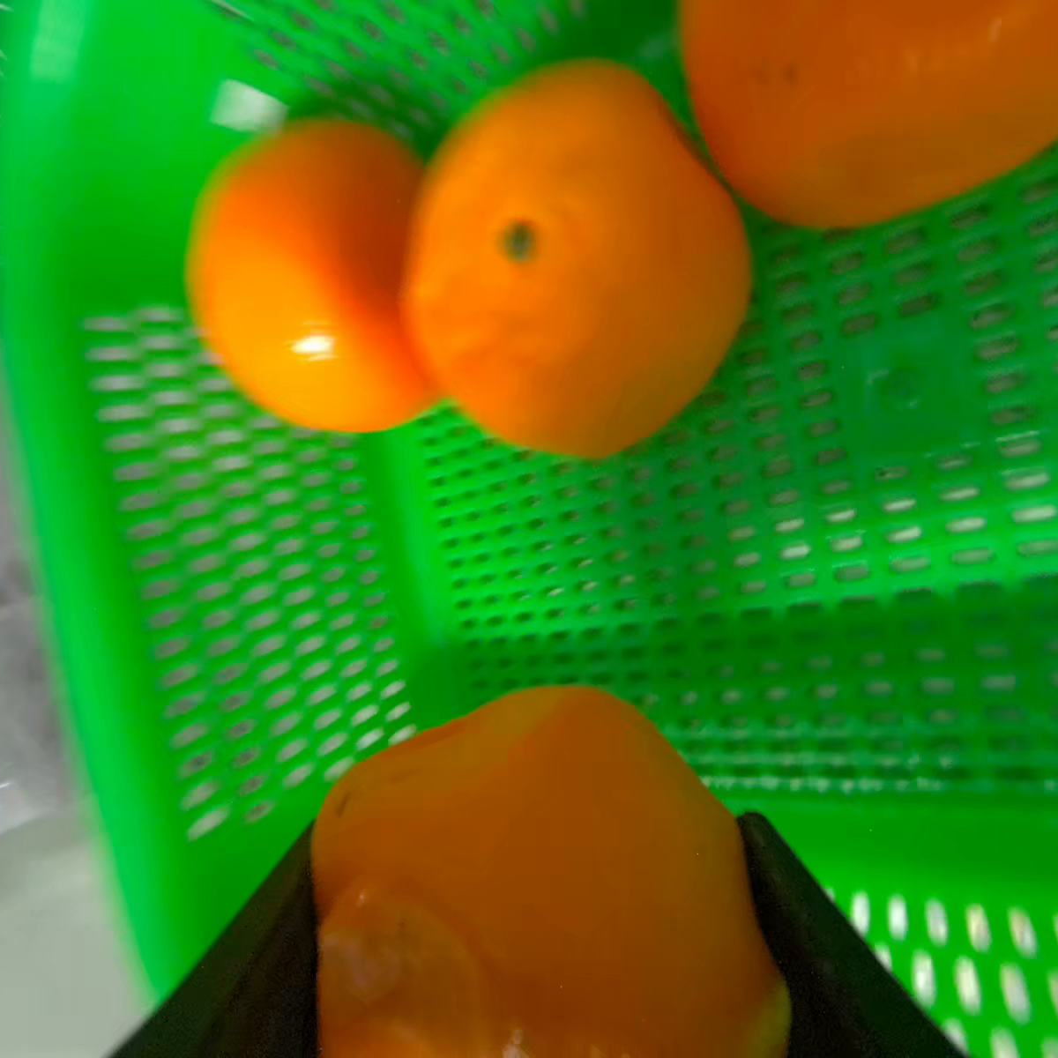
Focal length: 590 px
Input: What distance is there between the orange at (578, 270) and the green basket at (990, 582)? Answer in a sentence.
Output: A string stretched from the orange at (578, 270) to the green basket at (990, 582) would measure 10.8 centimetres.
Input: Would you mind estimating how wide the orange at (578, 270) is? Answer in a sentence.
Output: In reality, the orange at (578, 270) is 7.1 centimetres wide.
Input: How far away does the orange at (578, 270) sit from the point where this was shot? Answer in a sentence.
Output: Relative to the camera, the orange at (578, 270) sits at a depth of 11.6 centimetres.
